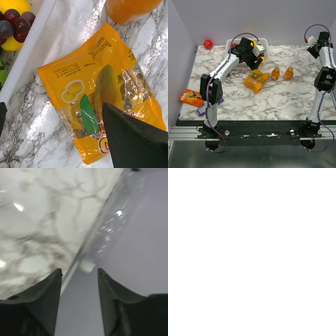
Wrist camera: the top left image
Relative to the camera, the orange snack bag located at (103, 91) sits at a depth of 8.9 inches.
To reach the orange snack bag located at (103, 91), the hand has to go right.
